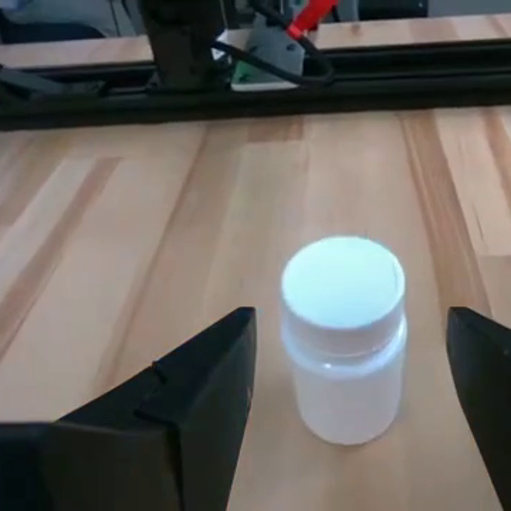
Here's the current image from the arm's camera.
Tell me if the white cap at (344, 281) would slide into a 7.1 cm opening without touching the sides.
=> yes
